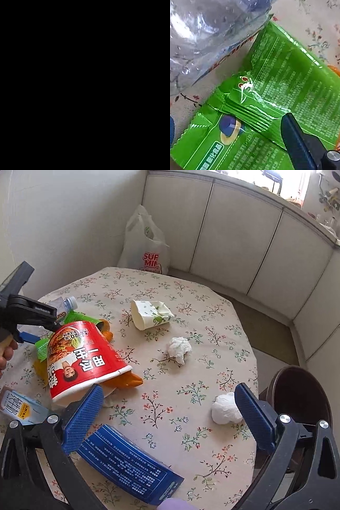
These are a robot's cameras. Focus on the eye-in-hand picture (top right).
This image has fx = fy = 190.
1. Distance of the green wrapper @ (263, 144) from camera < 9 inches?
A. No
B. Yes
B.
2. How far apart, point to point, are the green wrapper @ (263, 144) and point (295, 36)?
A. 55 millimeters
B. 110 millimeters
B.
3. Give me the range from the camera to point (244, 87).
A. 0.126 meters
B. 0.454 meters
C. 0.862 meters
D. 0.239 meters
A.
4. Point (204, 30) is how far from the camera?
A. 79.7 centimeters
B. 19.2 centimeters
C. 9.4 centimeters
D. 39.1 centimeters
C.
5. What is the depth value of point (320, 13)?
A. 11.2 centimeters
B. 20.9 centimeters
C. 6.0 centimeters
B.
